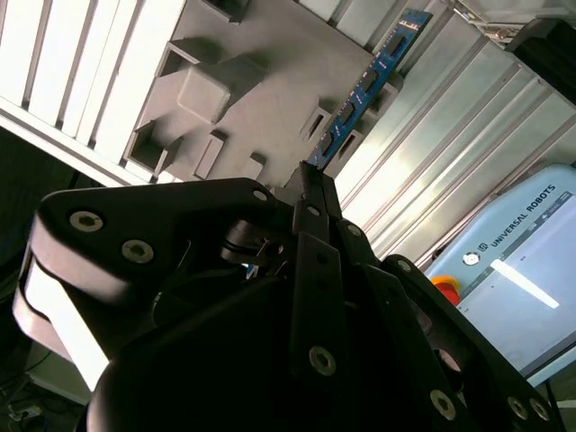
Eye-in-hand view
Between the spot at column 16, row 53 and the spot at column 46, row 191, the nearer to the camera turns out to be the spot at column 16, row 53.
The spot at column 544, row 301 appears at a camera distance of 407 mm.
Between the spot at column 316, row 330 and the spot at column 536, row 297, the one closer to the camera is the spot at column 316, row 330.
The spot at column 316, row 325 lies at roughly 73 mm from the camera.
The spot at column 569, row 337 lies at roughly 438 mm from the camera.
